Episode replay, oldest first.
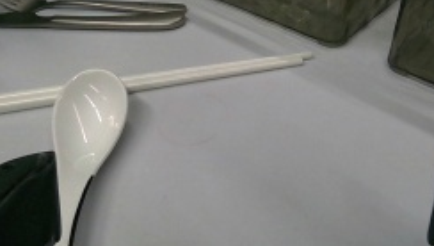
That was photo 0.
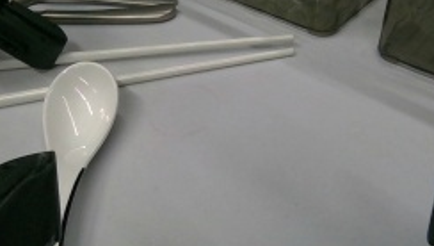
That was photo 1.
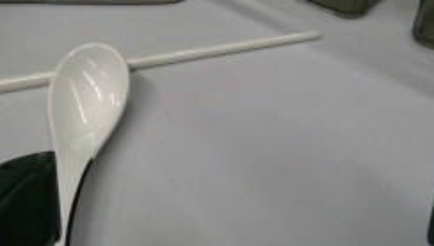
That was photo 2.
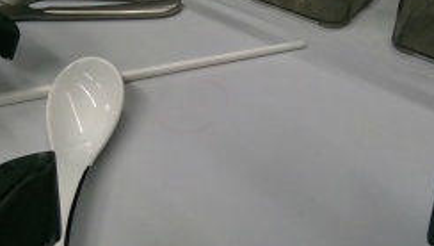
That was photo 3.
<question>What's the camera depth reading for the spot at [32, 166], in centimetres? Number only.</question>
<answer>7.6</answer>
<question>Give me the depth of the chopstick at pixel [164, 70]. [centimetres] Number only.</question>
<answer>22.9</answer>
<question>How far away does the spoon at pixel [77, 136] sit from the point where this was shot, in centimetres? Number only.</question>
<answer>19.1</answer>
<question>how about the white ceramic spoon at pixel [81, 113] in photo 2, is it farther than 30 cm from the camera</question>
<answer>No</answer>
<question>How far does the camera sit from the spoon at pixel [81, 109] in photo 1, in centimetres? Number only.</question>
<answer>20.4</answer>
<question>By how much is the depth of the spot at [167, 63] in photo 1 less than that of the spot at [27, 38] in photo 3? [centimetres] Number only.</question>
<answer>3.7</answer>
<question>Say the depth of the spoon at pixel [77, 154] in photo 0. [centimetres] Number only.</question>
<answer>19.5</answer>
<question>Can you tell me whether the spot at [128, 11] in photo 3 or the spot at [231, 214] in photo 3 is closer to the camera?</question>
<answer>spot at [231, 214] in photo 3</answer>
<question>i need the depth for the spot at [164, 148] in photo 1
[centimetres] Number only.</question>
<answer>19.6</answer>
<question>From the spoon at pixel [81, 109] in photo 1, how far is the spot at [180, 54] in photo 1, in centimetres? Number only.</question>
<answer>7.7</answer>
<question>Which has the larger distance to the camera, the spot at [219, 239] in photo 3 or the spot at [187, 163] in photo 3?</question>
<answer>spot at [187, 163] in photo 3</answer>
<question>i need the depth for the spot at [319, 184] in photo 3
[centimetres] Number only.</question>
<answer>16.2</answer>
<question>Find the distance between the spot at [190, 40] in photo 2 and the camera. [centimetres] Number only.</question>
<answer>23.0</answer>
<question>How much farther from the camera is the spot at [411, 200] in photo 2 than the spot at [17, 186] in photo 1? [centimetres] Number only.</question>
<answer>7.5</answer>
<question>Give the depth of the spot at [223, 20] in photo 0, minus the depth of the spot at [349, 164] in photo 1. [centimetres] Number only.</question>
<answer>10.3</answer>
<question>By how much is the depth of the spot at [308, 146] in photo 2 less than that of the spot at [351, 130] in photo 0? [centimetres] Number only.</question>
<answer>2.6</answer>
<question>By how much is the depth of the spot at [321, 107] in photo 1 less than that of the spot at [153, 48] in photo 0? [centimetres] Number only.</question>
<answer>6.5</answer>
